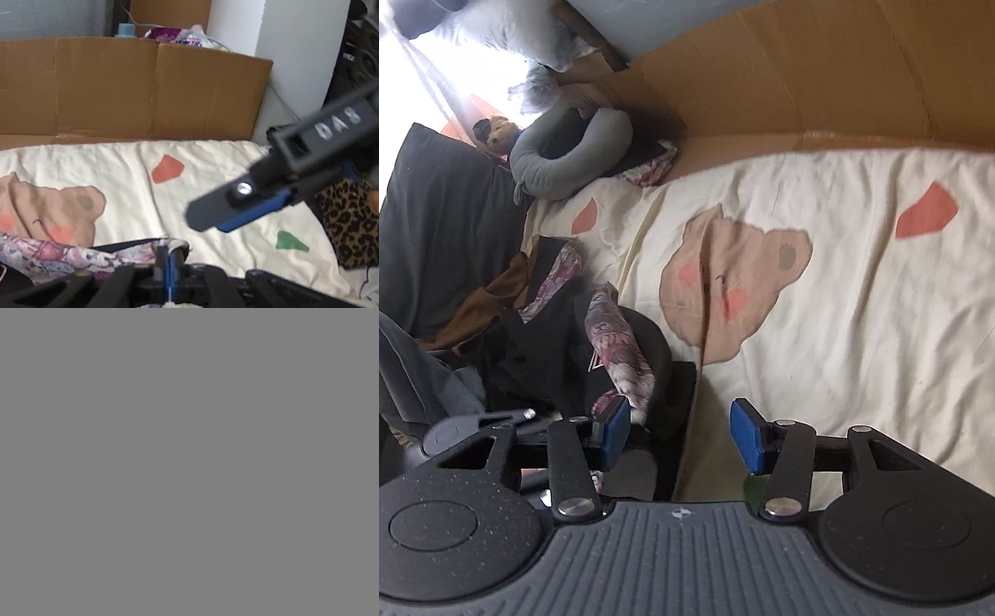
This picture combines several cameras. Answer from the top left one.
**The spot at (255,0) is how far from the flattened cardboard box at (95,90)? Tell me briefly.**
Somewhere around 40.4 cm.

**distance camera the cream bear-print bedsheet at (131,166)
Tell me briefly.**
The depth is 45.9 cm.

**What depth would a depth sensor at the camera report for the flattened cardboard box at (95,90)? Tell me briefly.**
It's roughly 51.9 cm from the lens.

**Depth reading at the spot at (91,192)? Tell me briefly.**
The spot at (91,192) sits about 38.0 cm away.

